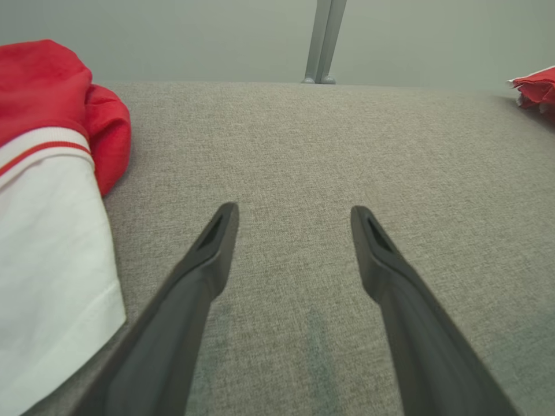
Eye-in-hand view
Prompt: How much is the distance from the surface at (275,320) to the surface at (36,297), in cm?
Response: approx 10.2cm

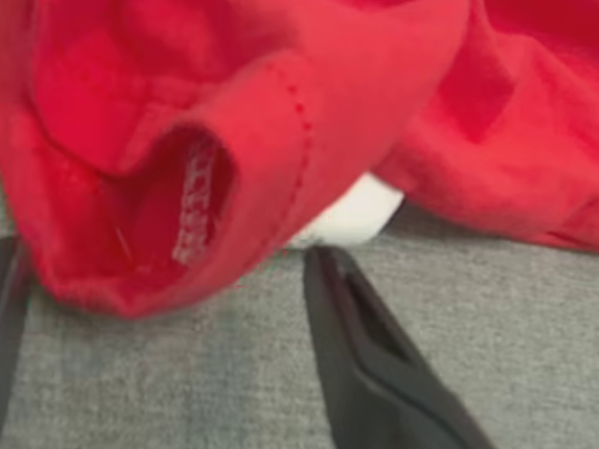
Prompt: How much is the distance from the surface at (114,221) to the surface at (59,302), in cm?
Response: approx 1.6cm

